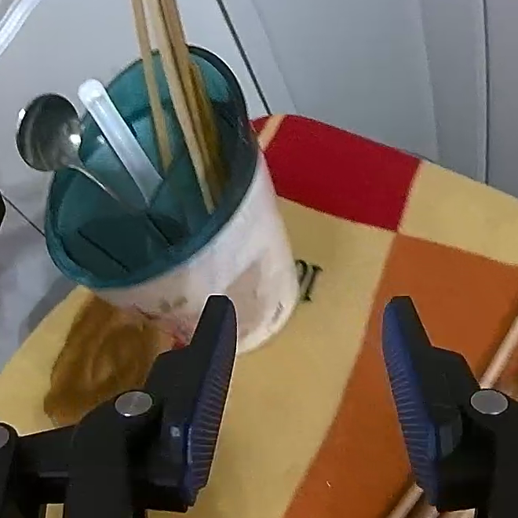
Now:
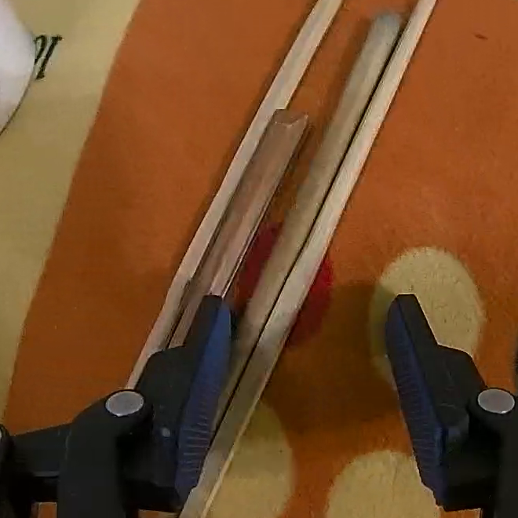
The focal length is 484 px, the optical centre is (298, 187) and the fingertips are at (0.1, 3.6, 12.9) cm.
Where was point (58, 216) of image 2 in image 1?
[327, 427]
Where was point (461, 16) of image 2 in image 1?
out of view
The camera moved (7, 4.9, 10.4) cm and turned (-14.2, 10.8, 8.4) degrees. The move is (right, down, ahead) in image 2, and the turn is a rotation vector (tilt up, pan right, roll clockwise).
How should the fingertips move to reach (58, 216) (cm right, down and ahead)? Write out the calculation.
Same point in image 1: (327, 427)
Lens distortion: too large to triangulate
Depth by eye ≈ 16.2 cm
Right of the camera ≈ -8.8 cm
Down from the camera ≈ 1.0 cm
From the fingertips = (right, down, depth) − fingertips = (-8.8, 1.0, 16.2) − (0.1, 3.6, 12.9) = (-8.9, -2.6, 3.3) cm
Between the fingers? no
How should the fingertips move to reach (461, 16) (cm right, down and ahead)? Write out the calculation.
Same point in image 1: out of view, so can't triangulate
Depth by eye ≈ 16.3 cm
Right of the camera ≈ 6.0 cm
Down from the camera ≈ -6.3 cm
From the fingertips = (right, down, depth) − fingertips = (6.0, -6.3, 16.3) − (0.1, 3.6, 12.9) = (5.9, -9.9, 3.4) cm
Between the fingers? no
